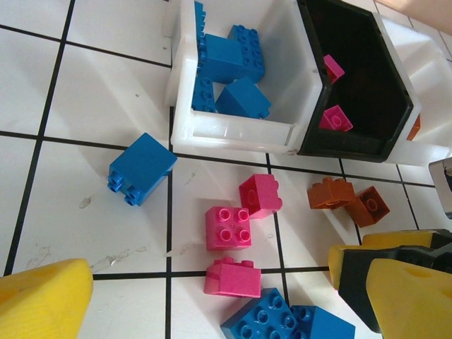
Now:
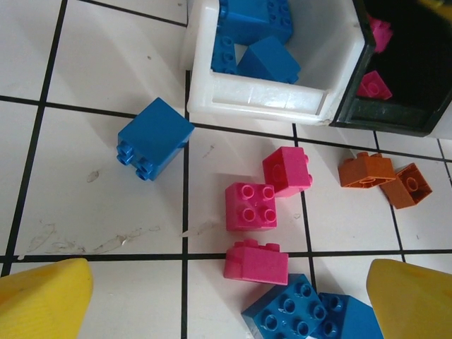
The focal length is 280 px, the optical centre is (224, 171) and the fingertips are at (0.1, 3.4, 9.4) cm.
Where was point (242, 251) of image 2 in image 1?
[219, 268]
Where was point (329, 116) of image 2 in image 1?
[296, 146]
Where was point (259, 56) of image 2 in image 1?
[234, 95]
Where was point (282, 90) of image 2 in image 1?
[254, 125]
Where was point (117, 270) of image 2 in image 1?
[106, 288]
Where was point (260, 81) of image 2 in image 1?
[234, 118]
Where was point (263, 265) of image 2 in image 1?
[238, 280]
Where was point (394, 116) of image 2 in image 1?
[354, 146]
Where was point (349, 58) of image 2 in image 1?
[310, 98]
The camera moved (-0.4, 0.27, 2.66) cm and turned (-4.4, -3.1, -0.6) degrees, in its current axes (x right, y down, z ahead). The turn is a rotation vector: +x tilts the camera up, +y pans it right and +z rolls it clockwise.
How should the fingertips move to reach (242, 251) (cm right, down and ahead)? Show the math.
In image 1: (219, 268)
Lens distortion: small
Without the rotation = (219, 268) rotated by (4.4, 3.1, 0.6) degrees = (233, 245)
Disparity in x = 233 - 242 = -9 px, too small to triangulate
Depth ~ 17.2 cm
Right of the camera = (x - centre x) * depth / focal length = (242 - 224) * 17.2 / 280 = 1.1 cm
Down from the camera = (y - centre y) * depth / focal length = (251 - 171) * 17.2 / 280 = 4.9 cm
From the fingertips = (right, down, depth) - fingertips = (1.1, 4.9, 17.2) - (0.1, 3.4, 9.4) = (1.0, 1.5, 7.8) cm
Between the fingers? no
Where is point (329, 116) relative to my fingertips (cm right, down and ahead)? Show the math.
In image 1: (296, 146)
Lens distortion: small
Without the rotation = (296, 146) rotated by (4.4, 3.1, 0.6) degrees = (314, 124)
Disparity in x = 314 - 329 = -15 px
Pixels from centre = 314 - 224 = 90 px
Depth = (focal length * move right - pixels from centre * move ahead) / disparity = (280 * (-0.4) - 90 * 2.66) / (-15) = (-112 - 239.4) / (-15) = -351.4 / (-15) = 23.4 cm
Right of the camera = (x - centre x) * depth / focal length = (329 - 224) * 23.4 / 280 = 8.8 cm
Down from the camera = (y - centre y) * depth / focal length = (116 - 171) * 23.4 / 280 = -4.6 cm
From the fingertips = (right, down, depth) - fingertips = (8.8, -4.6, 23.4) - (0.1, 3.4, 9.4) = (8.7, -8.0, 14.0) cm
Between the fingers? no
